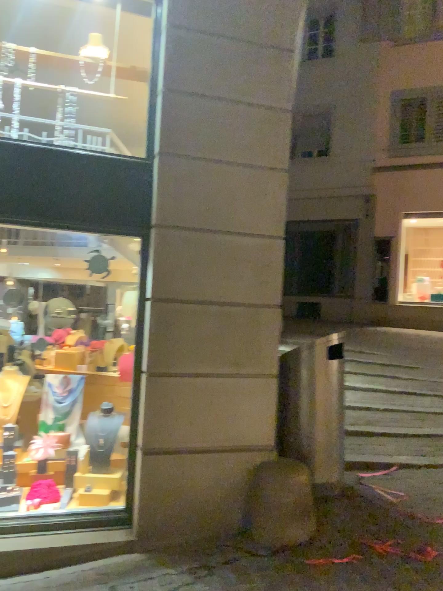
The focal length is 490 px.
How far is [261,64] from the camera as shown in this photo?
3340 mm

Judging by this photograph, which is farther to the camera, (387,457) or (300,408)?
(387,457)

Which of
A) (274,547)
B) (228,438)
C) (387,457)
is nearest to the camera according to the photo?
(274,547)

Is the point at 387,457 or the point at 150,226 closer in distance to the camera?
the point at 150,226

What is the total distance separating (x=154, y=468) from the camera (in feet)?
10.2

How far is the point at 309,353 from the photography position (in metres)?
3.58

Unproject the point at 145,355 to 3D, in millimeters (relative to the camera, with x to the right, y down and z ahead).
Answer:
(-475, 420, 3105)

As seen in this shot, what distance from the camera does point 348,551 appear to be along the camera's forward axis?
2.89 meters

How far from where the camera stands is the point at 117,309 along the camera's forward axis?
329cm

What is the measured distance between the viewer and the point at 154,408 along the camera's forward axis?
311cm

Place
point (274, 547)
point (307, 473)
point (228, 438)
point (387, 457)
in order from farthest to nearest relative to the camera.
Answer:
point (387, 457), point (307, 473), point (228, 438), point (274, 547)

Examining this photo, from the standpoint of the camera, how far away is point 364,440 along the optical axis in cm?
451

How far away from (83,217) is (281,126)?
1.48 metres

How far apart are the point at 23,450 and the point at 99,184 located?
1.98 metres

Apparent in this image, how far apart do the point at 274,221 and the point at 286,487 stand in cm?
174

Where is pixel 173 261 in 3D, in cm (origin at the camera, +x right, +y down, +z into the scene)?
(-31, -18, 316)

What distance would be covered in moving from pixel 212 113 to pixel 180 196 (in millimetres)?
603

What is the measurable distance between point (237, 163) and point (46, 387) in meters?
2.25

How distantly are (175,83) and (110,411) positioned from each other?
89.6 inches

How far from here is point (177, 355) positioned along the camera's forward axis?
3.15 meters

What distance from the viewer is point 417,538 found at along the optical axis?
3.01m

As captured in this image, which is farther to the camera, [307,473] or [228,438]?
[307,473]

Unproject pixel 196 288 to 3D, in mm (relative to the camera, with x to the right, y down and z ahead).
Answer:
(-159, -3, 3201)
